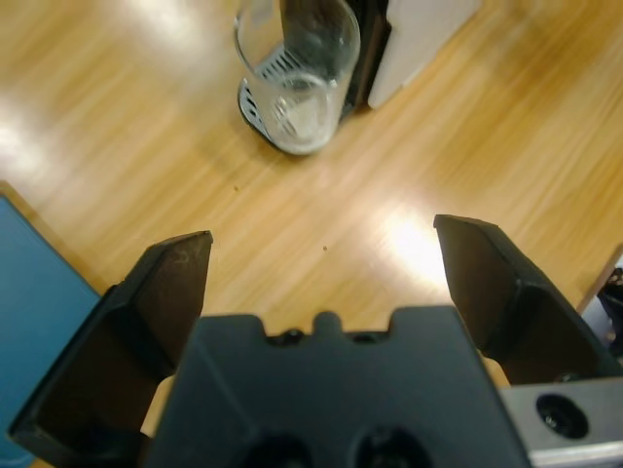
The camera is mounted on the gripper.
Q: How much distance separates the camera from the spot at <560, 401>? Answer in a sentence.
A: It's roughly 4.8 centimeters from the lens.
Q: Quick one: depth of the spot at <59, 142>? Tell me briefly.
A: Looks like 25.9 centimeters.
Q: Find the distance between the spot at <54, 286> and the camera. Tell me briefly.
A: Somewhere near 24.7 centimeters.
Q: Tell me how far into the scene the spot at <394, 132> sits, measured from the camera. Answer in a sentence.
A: The depth is 28.3 centimeters.
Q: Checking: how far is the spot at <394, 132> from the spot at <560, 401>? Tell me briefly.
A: About 27.8 centimeters.
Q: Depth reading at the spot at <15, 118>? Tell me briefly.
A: Close to 25.8 centimeters.
